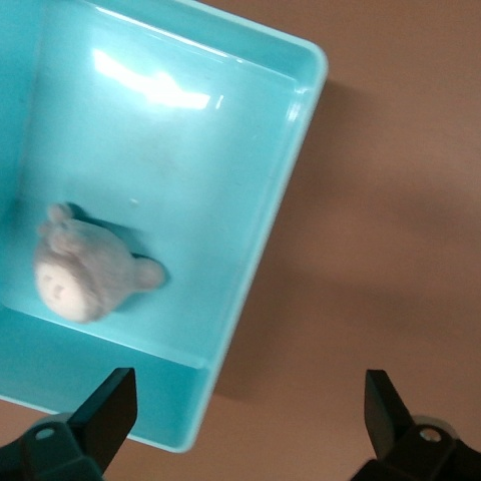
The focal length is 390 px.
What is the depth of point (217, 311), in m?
0.390
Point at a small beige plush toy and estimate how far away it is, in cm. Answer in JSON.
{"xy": [87, 273], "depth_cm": 30.5}
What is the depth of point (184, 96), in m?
0.331
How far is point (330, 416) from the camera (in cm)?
42.4
